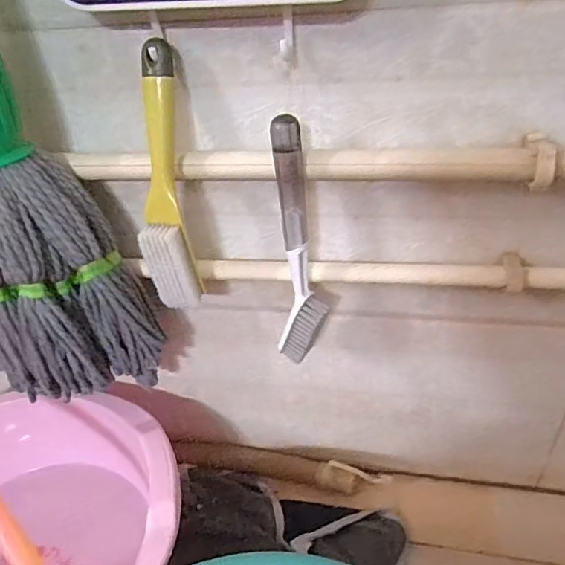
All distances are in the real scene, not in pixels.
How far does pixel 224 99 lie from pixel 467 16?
7.85 inches

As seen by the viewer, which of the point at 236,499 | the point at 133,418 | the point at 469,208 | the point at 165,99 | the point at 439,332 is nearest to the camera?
the point at 165,99

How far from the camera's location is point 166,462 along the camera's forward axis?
553mm

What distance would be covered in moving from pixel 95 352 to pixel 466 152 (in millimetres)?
397

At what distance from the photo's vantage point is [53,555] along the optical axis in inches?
25.38

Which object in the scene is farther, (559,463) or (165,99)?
(559,463)

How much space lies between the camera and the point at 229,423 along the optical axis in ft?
2.391

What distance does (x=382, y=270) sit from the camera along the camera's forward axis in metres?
0.486

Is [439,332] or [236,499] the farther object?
[236,499]

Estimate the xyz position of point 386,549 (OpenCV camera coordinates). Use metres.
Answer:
(0.131, 0.338, 0.640)

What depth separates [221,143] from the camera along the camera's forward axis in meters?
0.460

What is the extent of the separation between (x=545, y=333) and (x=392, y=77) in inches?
12.67

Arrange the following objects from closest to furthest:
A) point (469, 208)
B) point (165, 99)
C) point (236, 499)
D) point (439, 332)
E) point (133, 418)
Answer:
point (165, 99)
point (469, 208)
point (439, 332)
point (133, 418)
point (236, 499)

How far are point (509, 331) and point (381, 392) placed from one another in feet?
0.551

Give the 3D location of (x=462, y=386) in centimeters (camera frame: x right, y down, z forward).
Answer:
(21.5, 12.4, 60.4)

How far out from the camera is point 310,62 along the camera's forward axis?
403mm

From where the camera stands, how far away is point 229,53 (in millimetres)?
407

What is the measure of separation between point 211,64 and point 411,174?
7.37 inches

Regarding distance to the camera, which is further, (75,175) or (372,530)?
(372,530)

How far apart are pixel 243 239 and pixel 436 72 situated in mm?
236

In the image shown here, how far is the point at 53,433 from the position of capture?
2.375ft

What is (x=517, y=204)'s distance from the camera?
0.452 metres

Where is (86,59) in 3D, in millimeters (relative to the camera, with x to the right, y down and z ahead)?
(-169, -192, 437)
